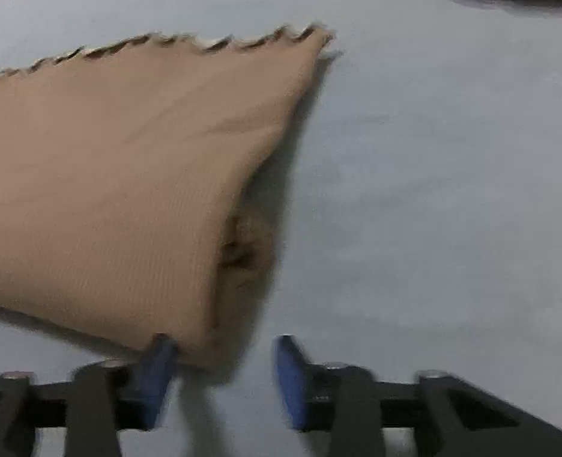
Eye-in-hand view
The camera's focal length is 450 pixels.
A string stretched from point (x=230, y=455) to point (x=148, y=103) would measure 9.0 inches.
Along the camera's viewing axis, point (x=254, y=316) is 7.2 inches out.
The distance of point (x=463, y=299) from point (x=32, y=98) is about 14.3 inches.
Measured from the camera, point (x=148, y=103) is 11.2 inches away.
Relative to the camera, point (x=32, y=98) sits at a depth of 13.3 inches.
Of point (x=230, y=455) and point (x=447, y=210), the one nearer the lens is point (x=230, y=455).
